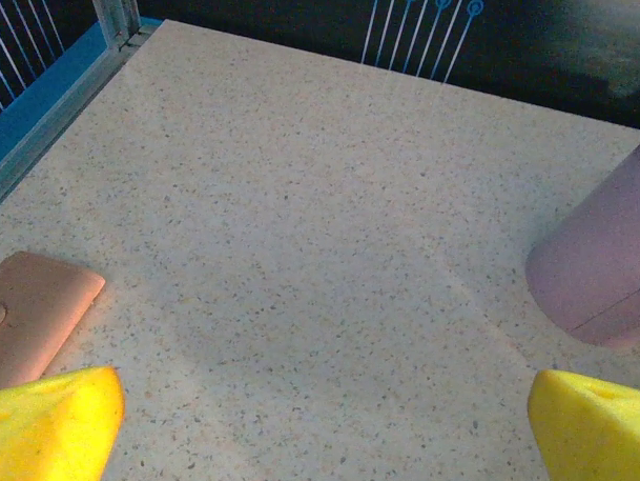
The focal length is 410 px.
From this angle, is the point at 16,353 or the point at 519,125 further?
the point at 519,125

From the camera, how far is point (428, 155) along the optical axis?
1.414 feet

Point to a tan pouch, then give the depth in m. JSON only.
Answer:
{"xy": [29, 316], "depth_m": 0.262}

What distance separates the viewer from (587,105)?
52.4cm

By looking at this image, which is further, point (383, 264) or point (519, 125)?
point (519, 125)

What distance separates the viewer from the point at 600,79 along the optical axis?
496 millimetres

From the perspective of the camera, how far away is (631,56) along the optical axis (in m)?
0.470

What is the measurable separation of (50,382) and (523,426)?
29.5 cm

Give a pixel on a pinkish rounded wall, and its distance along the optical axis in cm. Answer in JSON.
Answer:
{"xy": [601, 258], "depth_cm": 27.8}

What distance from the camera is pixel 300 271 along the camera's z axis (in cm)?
32.9

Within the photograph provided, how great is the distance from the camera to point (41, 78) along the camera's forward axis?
43.8 cm

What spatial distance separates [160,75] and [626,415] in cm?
49.4

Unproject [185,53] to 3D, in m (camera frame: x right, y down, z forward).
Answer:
(-0.160, -0.222, 0.482)

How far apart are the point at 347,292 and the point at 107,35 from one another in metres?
0.459

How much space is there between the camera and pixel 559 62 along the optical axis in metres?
0.489

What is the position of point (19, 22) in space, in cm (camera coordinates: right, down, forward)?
(-29.7, -21.5, 40.0)

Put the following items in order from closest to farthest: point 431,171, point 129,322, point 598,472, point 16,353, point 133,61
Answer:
point 598,472
point 16,353
point 129,322
point 431,171
point 133,61

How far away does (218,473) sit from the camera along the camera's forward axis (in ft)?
0.789

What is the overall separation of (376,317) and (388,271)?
44 millimetres
